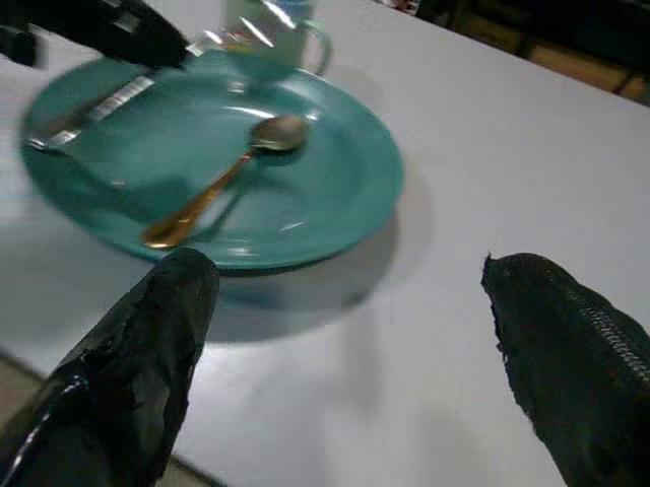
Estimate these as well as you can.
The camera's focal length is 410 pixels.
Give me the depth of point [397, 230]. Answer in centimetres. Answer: 26.8 centimetres
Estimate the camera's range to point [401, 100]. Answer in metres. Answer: 0.397 metres
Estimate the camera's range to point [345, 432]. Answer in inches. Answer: 7.1 inches
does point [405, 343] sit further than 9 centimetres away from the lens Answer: Yes
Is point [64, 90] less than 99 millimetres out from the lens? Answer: No
